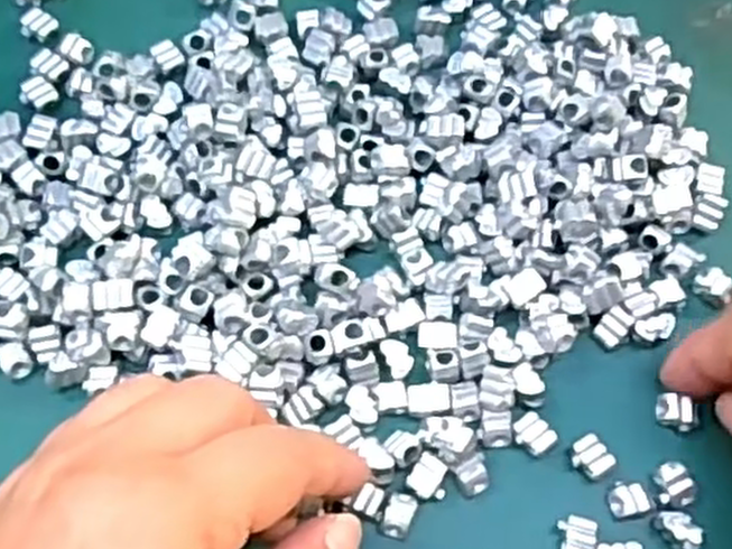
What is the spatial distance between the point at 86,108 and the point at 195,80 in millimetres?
37

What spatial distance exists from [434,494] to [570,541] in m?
0.039

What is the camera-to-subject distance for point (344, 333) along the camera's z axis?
265 millimetres

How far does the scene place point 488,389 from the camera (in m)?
0.261

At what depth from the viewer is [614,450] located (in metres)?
0.264

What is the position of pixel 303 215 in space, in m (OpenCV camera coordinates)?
(-0.020, -0.019, 0.284)

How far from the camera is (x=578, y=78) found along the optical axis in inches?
12.01

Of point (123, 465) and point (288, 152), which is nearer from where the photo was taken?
point (123, 465)

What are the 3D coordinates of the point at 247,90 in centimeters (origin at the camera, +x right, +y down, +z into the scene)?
(-3.9, -6.1, 29.4)

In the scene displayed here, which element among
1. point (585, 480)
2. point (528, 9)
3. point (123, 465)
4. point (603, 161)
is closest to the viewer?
point (123, 465)

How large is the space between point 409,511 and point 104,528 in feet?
0.331

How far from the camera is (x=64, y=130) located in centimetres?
29.4

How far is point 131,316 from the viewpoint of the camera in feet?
0.868

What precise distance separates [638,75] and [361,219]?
11.0 centimetres

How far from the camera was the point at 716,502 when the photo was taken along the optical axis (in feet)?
0.848

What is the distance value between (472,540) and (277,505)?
75 millimetres

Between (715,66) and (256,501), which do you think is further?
(715,66)

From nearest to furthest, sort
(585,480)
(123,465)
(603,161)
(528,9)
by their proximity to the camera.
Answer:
1. (123,465)
2. (585,480)
3. (603,161)
4. (528,9)

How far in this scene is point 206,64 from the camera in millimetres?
301

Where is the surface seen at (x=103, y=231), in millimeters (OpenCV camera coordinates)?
(-81, -13, 276)

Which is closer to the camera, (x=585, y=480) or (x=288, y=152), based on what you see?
(x=585, y=480)

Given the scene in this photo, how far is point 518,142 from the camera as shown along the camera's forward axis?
29.5cm

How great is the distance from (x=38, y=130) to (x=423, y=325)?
14.2 centimetres
